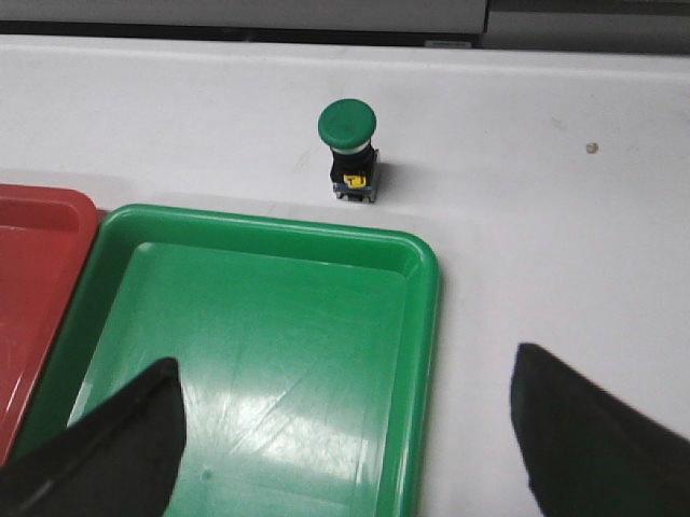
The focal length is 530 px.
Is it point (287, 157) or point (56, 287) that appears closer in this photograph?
point (56, 287)

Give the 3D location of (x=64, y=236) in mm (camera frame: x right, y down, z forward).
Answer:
(-218, -8, 421)

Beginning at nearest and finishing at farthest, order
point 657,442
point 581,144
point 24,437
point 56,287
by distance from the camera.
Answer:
point 657,442 < point 24,437 < point 56,287 < point 581,144

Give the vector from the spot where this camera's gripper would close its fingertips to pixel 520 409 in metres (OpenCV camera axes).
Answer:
(0.033, 0.002, -0.007)

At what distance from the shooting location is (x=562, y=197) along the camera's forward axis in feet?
1.259

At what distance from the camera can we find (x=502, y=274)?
1.195ft

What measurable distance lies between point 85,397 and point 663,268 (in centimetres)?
39.4

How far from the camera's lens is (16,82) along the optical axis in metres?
0.505

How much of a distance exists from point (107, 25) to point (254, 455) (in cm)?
42.5

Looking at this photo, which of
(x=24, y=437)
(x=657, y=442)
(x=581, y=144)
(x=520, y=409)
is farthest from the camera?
(x=581, y=144)

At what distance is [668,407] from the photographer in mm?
316

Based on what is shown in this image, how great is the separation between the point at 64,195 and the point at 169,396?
14.00 inches

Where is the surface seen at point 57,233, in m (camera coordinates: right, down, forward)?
(-0.224, -0.010, 0.421)

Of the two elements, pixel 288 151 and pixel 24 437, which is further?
pixel 288 151

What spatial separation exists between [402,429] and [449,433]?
3.8 cm

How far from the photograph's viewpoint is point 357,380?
344 millimetres

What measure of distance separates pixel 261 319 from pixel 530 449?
283mm

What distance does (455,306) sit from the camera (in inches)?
14.08

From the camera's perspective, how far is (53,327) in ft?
1.155

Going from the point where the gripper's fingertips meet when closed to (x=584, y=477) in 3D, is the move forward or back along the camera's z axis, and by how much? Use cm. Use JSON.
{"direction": "back", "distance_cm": 3.3}

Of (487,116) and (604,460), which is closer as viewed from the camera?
(604,460)

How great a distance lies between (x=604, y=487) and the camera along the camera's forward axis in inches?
3.06

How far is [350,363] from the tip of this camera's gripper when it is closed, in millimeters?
237

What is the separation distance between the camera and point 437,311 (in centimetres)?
35.8

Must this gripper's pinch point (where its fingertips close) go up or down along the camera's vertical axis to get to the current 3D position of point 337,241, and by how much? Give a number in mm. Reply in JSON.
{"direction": "up", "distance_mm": 35}

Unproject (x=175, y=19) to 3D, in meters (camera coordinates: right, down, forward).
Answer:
(-0.154, -0.209, 0.494)

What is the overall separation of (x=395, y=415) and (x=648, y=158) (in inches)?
10.27
